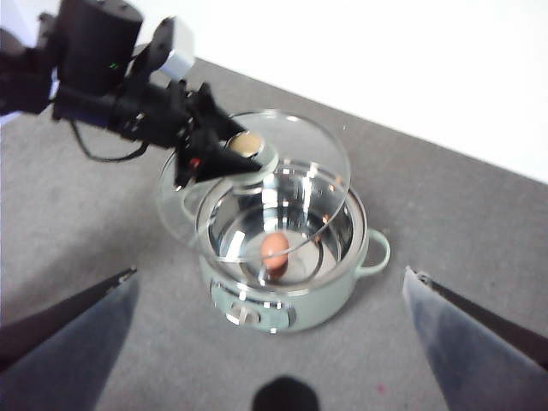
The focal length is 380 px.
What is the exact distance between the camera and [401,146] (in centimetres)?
82.9

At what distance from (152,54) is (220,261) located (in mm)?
264

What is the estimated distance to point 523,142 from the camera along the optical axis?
73.5 centimetres

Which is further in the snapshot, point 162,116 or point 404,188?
point 404,188

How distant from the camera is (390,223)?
0.699 m

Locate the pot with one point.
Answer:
(290, 249)

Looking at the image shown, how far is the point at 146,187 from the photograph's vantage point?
2.466ft

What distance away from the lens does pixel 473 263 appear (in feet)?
2.118

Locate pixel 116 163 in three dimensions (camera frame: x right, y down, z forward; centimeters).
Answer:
(-33.5, -8.5, 79.3)

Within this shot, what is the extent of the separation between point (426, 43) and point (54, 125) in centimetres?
79.5

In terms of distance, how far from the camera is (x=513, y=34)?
24.51 inches

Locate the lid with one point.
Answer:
[257,184]

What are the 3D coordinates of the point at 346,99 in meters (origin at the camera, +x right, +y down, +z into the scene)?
(0.152, -0.242, 0.895)

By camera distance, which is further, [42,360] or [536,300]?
[536,300]

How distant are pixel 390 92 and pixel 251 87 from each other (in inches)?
13.51

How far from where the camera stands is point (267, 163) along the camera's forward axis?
0.462 m

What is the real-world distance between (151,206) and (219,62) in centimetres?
50.1

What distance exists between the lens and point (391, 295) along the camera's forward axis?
2.000 ft
